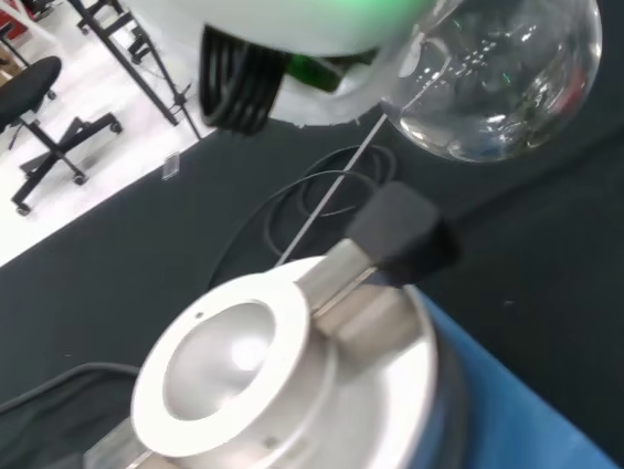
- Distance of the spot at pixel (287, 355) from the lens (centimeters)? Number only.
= 22.4
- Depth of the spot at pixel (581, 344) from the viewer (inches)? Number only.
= 12.3
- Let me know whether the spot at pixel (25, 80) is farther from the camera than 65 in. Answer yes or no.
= yes
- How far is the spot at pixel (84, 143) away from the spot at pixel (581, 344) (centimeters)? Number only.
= 351.4
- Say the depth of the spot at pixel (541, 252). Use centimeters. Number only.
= 36.4
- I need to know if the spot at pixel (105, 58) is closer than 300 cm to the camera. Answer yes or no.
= no
